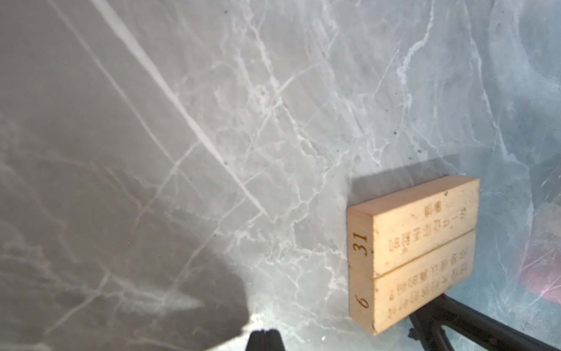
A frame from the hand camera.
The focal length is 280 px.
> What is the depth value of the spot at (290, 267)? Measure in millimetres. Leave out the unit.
108
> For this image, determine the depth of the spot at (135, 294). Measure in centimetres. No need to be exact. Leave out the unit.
8
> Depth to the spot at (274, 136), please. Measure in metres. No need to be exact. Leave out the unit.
0.10
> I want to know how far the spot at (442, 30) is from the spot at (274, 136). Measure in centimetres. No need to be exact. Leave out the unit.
10
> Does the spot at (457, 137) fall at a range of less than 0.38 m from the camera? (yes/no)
yes
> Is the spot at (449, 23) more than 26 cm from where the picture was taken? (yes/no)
no
